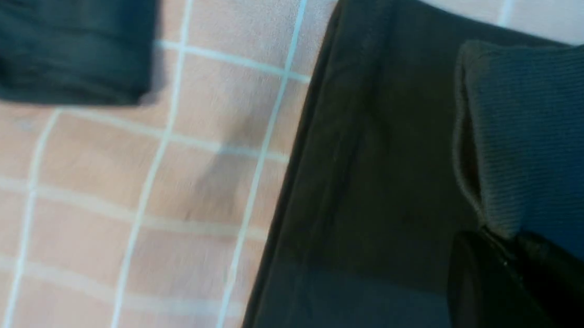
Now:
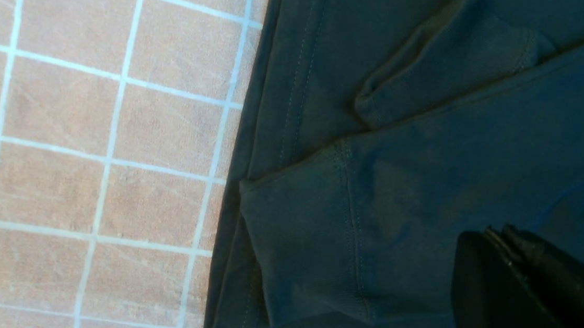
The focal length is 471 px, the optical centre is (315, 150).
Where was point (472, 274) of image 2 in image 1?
on the gripper
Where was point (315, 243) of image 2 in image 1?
out of view
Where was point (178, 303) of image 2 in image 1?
out of view
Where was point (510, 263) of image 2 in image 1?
on the gripper
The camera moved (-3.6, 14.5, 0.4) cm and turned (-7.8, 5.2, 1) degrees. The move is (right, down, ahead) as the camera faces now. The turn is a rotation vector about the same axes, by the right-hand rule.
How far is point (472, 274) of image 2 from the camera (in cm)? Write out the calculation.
Same point in image 1: it moves with the camera, so can't triangulate
Depth ≈ 10.3 cm
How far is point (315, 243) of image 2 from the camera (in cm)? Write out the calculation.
Same point in image 1: out of view, so can't triangulate
Depth ≈ 24.8 cm
